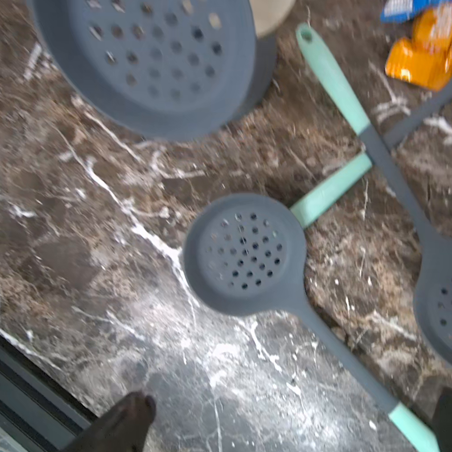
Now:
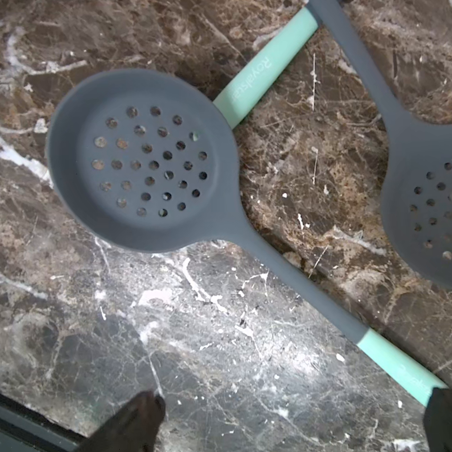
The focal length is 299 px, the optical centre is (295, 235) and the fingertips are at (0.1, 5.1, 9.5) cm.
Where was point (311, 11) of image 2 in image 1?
[368, 155]
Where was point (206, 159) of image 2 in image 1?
[281, 250]
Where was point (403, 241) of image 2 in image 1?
[431, 331]
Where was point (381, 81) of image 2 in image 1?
[417, 206]
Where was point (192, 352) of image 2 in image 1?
[249, 401]
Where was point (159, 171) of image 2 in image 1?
[248, 256]
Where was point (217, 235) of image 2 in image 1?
[281, 307]
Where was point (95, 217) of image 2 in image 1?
[199, 285]
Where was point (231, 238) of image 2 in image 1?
[292, 310]
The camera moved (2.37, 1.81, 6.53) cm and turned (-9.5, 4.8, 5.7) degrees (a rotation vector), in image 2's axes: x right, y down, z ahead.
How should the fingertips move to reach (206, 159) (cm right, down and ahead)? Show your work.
Match in image 1: (281, 250)
Lens distortion: small
With the camera's turn undone = (281, 250) rotated by (9.5, -4.8, -5.7) degrees = (255, 203)
Disparity in x = 255 - 206 = 49 px
Pixels from centre = 255 - 295 = -40 px
Depth = (focal length · move right - pixels from centre · move ahead) / disparity = (299 · 2.37 - (-40) · 6.53) / 49 = (708.63 - (-261.2)) / 49 = 969.83 / 49 = 19.8 cm
Right of the camera ≈ -5.9 cm
Down from the camera ≈ -4.7 cm
From the fingertips = (right, down, depth) - fingertips = (-5.9, -4.7, 19.8) - (0.1, 5.1, 9.5) = (-6.0, -9.8, 10.3) cm
Between the fingers? no
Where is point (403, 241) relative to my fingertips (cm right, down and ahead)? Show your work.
Match in image 1: (431, 331)
Lens distortion: small, but non-square pixels can throw off triangulation
Estimated depth ≈ 19.3 cm
Right of the camera = (x - centre x) · depth / focal length = (403 - 295) · 19.3 / 299 = 7.0 cm
Down from the camera = (y - centre y) · depth / focal length = (241 - 235) · 19.3 / 299 = 0.4 cm
From the fingertips = (right, down, depth) - fingertips = (7.0, 0.4, 19.3) - (0.1, 5.1, 9.5) = (6.9, -4.7, 9.8) cm
Between the fingers? no
